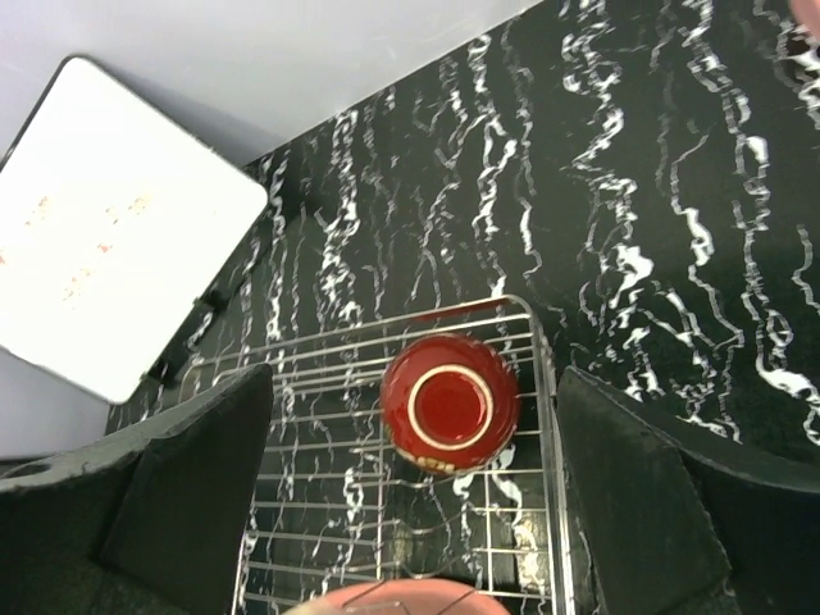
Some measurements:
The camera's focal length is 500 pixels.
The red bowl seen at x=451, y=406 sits 0.356 meters from the camera.
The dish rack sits 0.513 meters from the camera.
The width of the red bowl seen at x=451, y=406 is 0.102 meters.
